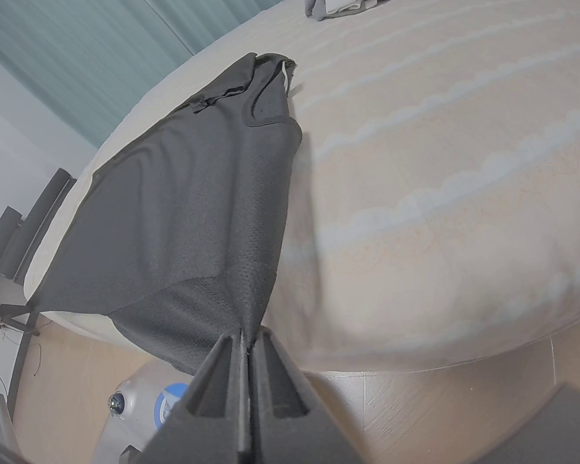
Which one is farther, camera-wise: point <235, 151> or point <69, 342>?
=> Point <69, 342>
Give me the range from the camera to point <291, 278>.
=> 13.5 cm
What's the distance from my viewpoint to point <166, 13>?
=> 98.9 cm
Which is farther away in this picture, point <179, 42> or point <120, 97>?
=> Point <120, 97>
